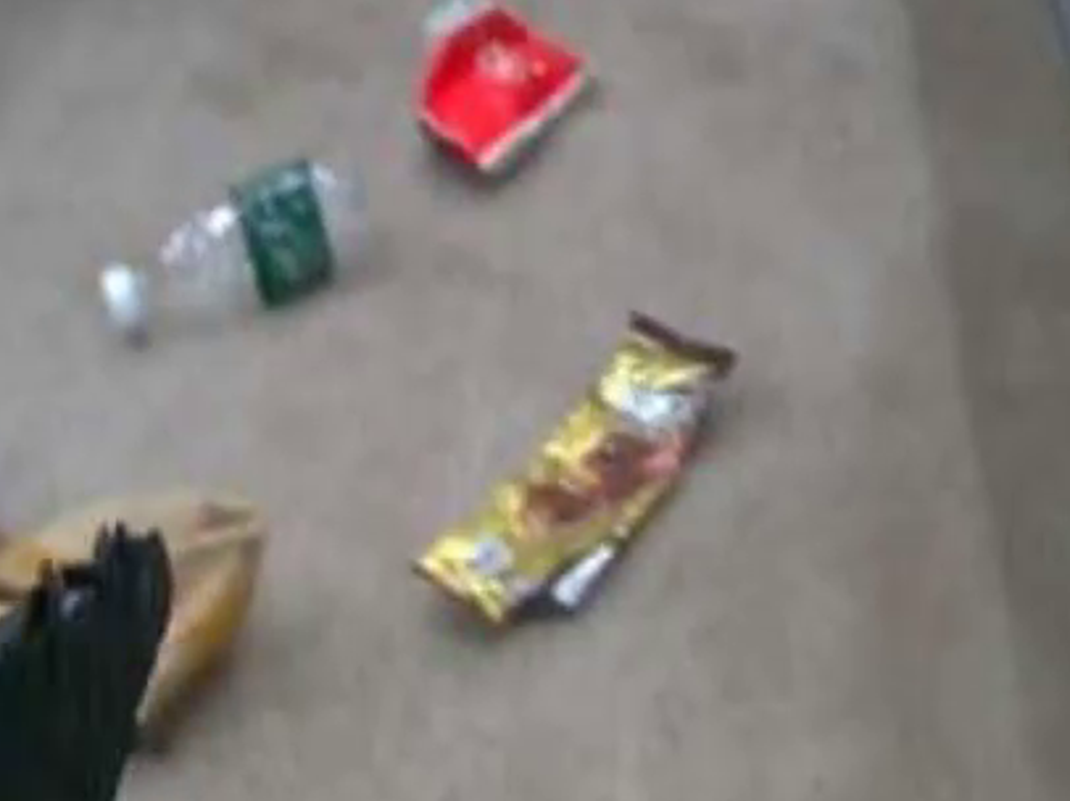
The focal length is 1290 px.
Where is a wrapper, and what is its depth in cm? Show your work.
Position in the image: (581, 472)
Edge pixels: (473, 613), (713, 343)
Apparent size = √((713 - 473)² + (613 - 343)²) = 361 px
Actual size ≈ 20.0 cm
Distance = focal length · actual size / apparent size = 1290 · 20.0 / 361 = 71.5 cm
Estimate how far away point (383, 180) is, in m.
0.985
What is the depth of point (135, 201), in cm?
101.0
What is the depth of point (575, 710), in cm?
61.6
